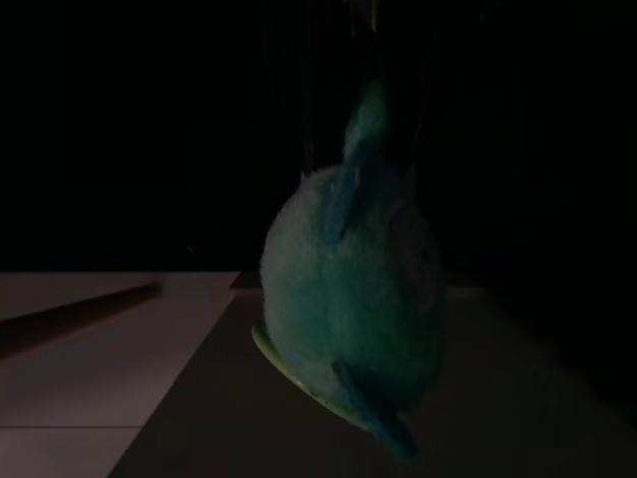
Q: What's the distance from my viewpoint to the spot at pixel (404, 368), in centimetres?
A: roughly 7.7 centimetres
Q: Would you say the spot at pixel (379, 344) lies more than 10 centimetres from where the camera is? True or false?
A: false
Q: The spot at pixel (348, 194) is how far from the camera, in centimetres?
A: roughly 7.6 centimetres
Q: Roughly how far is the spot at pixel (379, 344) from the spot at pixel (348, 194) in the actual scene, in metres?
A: roughly 0.029 metres
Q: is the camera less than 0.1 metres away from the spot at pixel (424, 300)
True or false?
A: true
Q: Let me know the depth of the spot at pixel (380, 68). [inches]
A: roughly 3.3 inches
